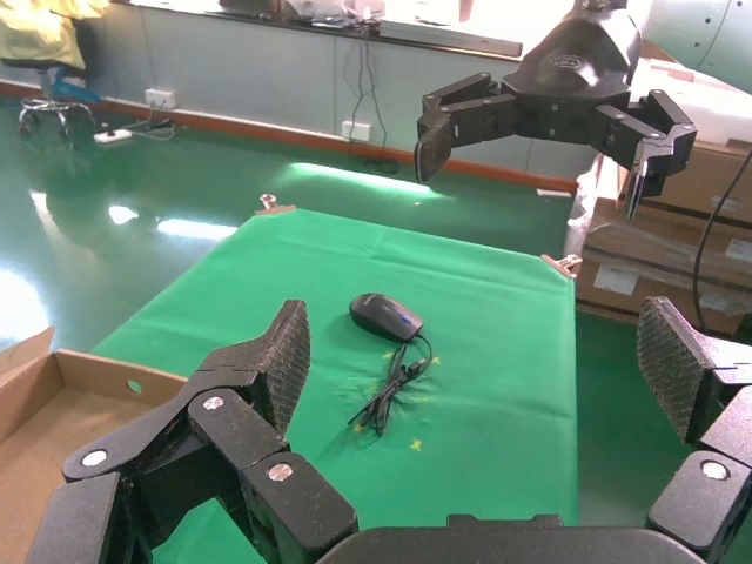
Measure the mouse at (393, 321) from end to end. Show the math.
True span ≈ 10.3 cm
Opposite edges: (353, 301), (418, 333)
Span in pixels = √((418 − 353)² + (333 − 301)²) = 72 px
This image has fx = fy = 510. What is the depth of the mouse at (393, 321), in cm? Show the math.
Depth = focal length × true span / span in pixels = 510 × 10.3 / 72 = 73.0 cm
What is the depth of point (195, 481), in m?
0.102
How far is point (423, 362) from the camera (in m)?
0.663
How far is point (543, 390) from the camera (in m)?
0.646
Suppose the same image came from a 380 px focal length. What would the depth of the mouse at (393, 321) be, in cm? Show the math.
Depth = focal length × true span / span in pixels = 380 × 10.3 / 72 = 54.4 cm
